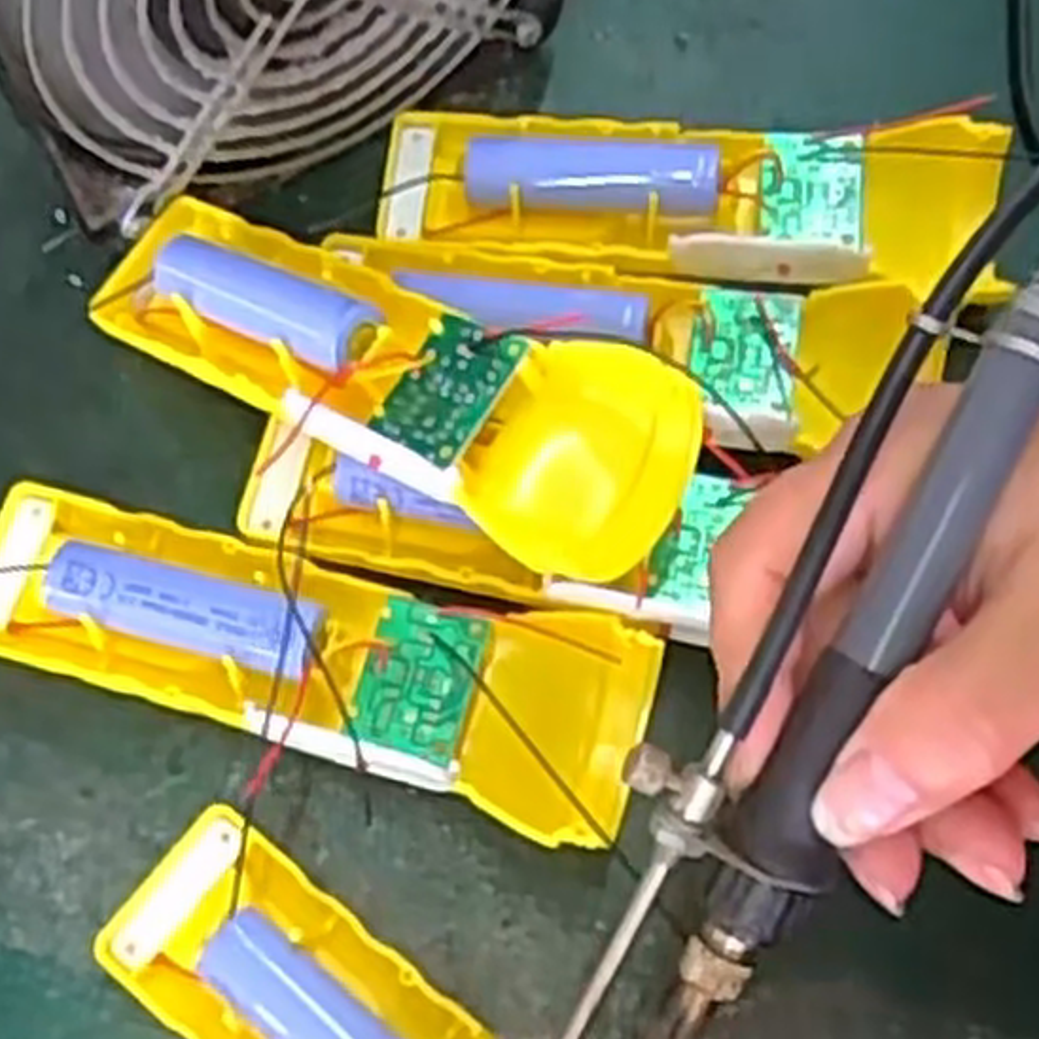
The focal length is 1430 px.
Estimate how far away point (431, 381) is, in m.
0.318
